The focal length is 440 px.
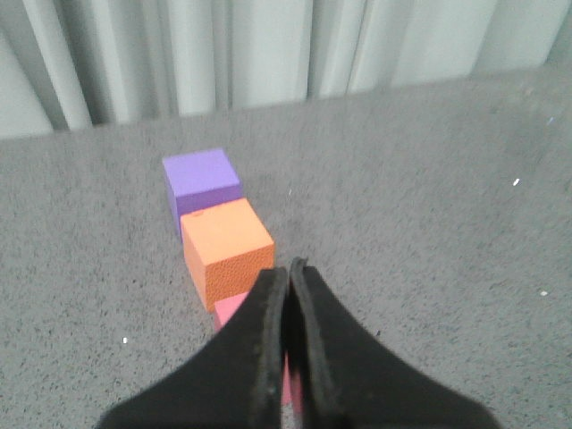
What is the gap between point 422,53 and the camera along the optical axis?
715 millimetres

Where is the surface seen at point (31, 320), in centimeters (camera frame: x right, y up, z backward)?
(-20.3, -10.0, -35.2)

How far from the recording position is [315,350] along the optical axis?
0.08m

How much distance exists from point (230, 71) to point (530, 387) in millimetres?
525

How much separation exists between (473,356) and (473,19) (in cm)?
55.2

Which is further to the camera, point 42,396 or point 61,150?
point 61,150

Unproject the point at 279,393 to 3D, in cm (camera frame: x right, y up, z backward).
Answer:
(-0.1, -3.2, -7.2)

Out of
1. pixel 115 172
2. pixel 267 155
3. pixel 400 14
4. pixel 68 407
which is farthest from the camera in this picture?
pixel 400 14

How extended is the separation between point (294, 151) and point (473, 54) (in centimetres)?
39.6

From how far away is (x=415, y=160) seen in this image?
21.96 inches

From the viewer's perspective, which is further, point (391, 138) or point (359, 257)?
point (391, 138)

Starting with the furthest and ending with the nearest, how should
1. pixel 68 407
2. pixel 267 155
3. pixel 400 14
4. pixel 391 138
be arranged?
1. pixel 400 14
2. pixel 391 138
3. pixel 267 155
4. pixel 68 407

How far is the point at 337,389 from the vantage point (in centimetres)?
6.4

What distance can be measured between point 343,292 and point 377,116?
12.99 inches

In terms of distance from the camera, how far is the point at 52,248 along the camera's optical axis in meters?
0.41

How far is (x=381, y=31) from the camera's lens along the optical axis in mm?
646

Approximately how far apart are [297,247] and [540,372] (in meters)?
0.22

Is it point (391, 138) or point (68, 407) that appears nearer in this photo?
point (68, 407)

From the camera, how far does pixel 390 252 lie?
0.43 m

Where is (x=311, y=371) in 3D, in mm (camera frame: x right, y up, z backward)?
(4, -29, -73)

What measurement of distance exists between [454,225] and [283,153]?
0.22m

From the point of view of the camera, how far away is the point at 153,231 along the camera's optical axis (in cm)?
43.6

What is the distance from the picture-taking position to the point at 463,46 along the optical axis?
2.380 feet
